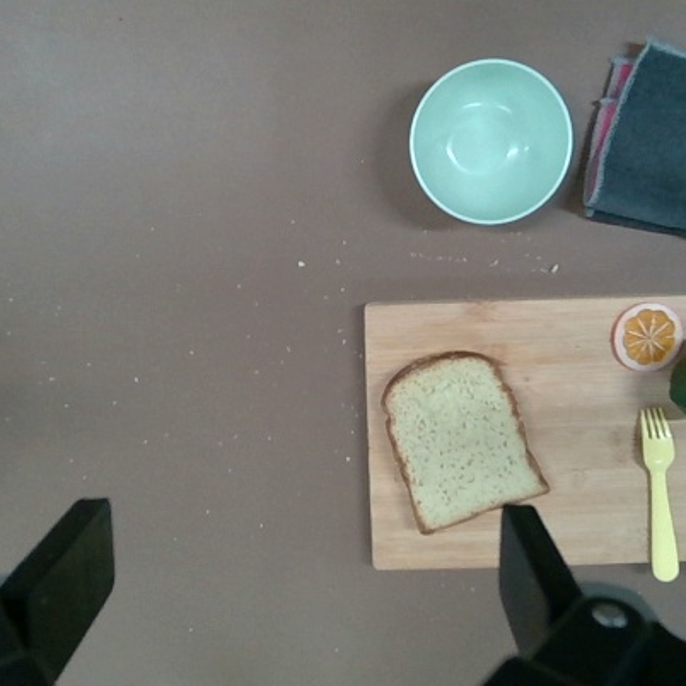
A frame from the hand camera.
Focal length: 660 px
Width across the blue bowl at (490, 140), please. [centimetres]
About 11.9cm across.
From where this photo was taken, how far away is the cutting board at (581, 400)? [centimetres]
About 55.2cm from the camera.
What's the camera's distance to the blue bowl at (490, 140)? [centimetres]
52.5cm, roughly.
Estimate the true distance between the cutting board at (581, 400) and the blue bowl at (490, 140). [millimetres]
~228mm
